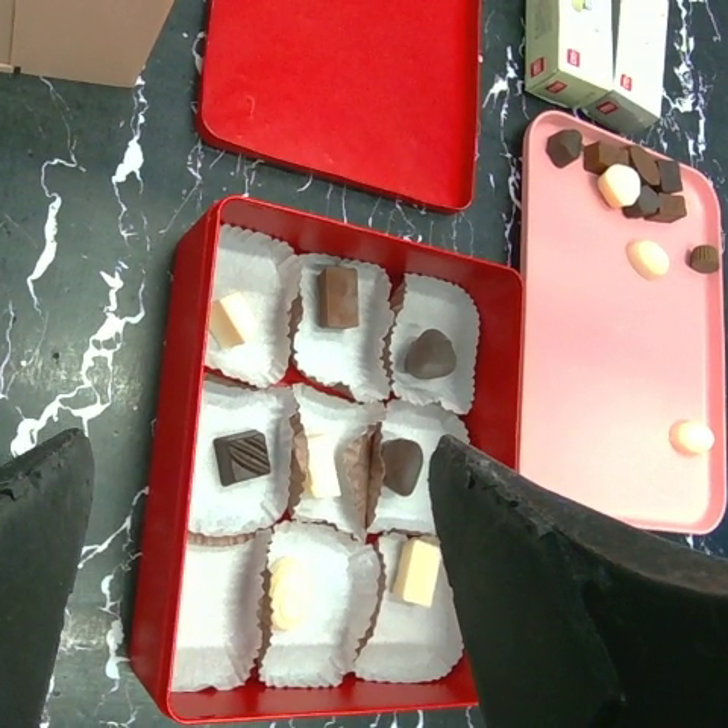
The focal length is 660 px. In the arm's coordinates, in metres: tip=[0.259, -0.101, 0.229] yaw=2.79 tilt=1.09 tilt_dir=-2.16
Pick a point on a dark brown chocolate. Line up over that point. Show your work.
Dark brown chocolate: at (238, 448)
Where the gripper would land: (94, 464)
Gap right in the image ≈ 0.073 m
Gap up in the image ≈ 0.010 m
Image right, in the arm's axes = (cos(yaw), sin(yaw)) = (cos(2.79), sin(2.79)) = (-0.939, 0.344)
Image up, in the arm's axes = (-sin(yaw), cos(yaw)) = (-0.344, -0.939)
Move = gap right · image right + gap up · image up = 0.073 · (-0.939, 0.344) + 0.010 · (-0.344, -0.939) = (-0.072, 0.016) m
Target = tip + move = (0.259, -0.101) + (-0.072, 0.016) = (0.187, -0.085) m
Length of the move = √((-0.072)² + 0.016²) = 0.074 m
Already lined up (within 0.02 m)? 0.074 ≥ 0.02, so no
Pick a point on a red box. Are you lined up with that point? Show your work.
Red box: at (314, 234)
Where the gripper would land: (94, 464)
Gap right in the image ≈ 0.105 m
Gap up in the image ≈ 0.126 m
Image right, in the arm's axes = (cos(yaw), sin(yaw)) = (cos(2.79), sin(2.79)) = (-0.939, 0.344)
Image up, in the arm's axes = (-sin(yaw), cos(yaw)) = (-0.344, -0.939)
Move = gap right · image right + gap up · image up = 0.105 · (-0.939, 0.344) + 0.126 · (-0.344, -0.939) = (-0.142, -0.082) m
Target = tip + move = (0.259, -0.101) + (-0.142, -0.082) = (0.117, -0.183) m
Length of the move = √((-0.142)² + (-0.082)²) = 0.164 m
Lined up (within 0.02 m)? 0.164 ≥ 0.02, so no
